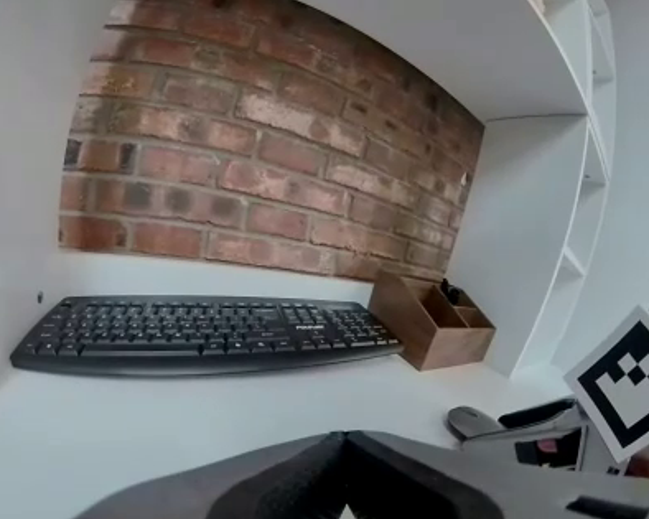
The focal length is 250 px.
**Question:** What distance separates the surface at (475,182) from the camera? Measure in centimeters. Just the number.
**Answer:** 50.6

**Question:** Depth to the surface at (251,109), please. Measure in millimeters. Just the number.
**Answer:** 389

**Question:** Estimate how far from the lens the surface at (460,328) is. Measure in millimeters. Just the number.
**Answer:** 339

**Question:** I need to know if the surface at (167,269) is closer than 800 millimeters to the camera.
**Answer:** yes

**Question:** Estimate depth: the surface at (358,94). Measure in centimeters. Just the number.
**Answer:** 45.4

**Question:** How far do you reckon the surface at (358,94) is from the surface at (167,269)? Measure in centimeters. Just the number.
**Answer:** 45.1

